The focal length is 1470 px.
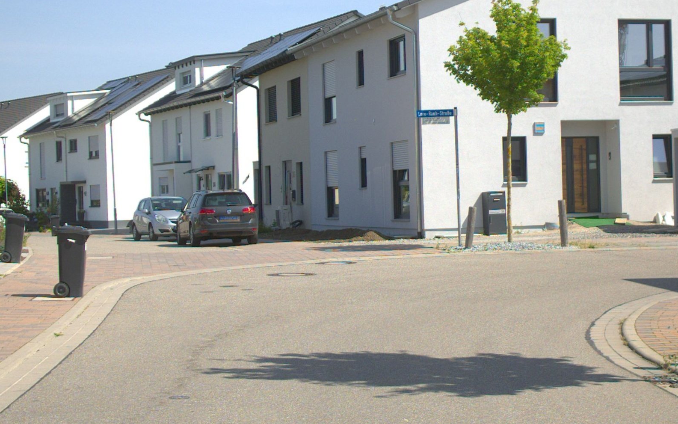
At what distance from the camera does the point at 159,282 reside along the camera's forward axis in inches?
916

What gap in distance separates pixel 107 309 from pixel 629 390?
28.4 feet

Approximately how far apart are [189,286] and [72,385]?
1093 centimetres

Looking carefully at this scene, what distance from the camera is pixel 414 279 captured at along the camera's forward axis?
23.4 meters

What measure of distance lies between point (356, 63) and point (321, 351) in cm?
3122

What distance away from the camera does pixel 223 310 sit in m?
18.2

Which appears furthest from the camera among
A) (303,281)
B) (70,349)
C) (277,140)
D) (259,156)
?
(259,156)

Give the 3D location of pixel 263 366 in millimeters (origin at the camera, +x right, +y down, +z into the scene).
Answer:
(-654, 1326, 12659)

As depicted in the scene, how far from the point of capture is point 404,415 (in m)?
10.00

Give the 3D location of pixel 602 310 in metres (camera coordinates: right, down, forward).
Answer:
(3.26, 1.21, 18.11)

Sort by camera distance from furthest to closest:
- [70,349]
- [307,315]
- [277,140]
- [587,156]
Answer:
[277,140] → [587,156] → [307,315] → [70,349]

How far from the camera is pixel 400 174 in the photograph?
40.6m

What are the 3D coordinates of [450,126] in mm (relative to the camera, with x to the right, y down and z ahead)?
(2312, -1760, 30394)

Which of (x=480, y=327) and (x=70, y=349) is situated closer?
(x=70, y=349)

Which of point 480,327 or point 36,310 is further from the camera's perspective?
point 36,310

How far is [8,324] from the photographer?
16.2 meters

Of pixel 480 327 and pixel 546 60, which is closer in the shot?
pixel 480 327

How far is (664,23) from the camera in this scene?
130 ft

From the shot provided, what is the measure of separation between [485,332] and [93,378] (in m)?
5.10

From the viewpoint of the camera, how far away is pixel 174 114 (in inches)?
2895

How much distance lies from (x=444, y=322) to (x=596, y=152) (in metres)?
24.1

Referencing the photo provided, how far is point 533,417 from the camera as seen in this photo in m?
9.93

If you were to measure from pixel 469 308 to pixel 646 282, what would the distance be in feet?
16.8
